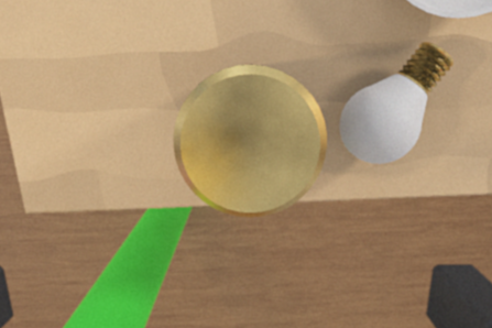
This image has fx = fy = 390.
Operator: How far in front of the end effector tip, along its axis, is the can? A rough figure will do.
Robot: 9 cm
Operator: How far is the bulb laterally from where the fingertips are? A rough figure will do.
Robot: Right by 9 cm
Operator: Where is the spot at (173, 28) left-right relative to the gripper fingers, and how far? A rough figure will do.
Robot: Left by 5 cm
Operator: Where along the depth axis is the bulb, counting from the camera? A rough figure will do.
Robot: 24 cm
